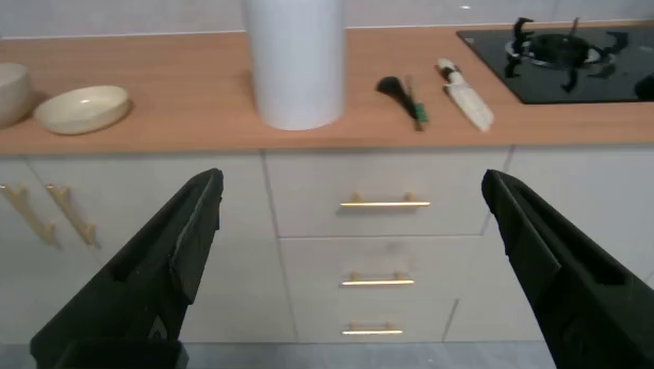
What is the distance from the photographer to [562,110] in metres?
0.543

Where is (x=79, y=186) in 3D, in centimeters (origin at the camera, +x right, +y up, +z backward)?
(-40.1, -0.3, -56.5)

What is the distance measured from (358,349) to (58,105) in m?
0.879

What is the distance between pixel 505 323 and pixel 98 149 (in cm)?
93.4

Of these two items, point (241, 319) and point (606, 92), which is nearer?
point (606, 92)

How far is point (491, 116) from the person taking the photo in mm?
512

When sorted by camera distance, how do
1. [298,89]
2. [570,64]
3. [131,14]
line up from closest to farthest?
[298,89]
[570,64]
[131,14]

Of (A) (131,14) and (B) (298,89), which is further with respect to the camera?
(A) (131,14)

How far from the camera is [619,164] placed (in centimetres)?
53.2

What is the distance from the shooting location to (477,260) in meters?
0.691

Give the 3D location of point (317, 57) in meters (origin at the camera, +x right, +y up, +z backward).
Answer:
(-0.011, 0.163, -0.448)

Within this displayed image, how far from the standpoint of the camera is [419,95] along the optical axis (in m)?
0.582

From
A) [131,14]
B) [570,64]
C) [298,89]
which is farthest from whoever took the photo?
[131,14]

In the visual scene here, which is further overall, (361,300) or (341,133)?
(361,300)

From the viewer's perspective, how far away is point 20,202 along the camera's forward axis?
577mm

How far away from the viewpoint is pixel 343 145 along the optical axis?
491 mm

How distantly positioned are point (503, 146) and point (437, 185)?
0.111m

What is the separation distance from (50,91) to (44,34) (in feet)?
1.554

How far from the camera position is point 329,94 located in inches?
19.27

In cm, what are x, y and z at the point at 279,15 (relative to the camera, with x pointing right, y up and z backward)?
(-5.5, 19.6, -40.7)

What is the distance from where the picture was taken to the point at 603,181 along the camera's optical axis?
1.821ft

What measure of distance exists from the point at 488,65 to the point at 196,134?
21.83 inches

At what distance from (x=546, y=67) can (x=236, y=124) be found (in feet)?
1.920
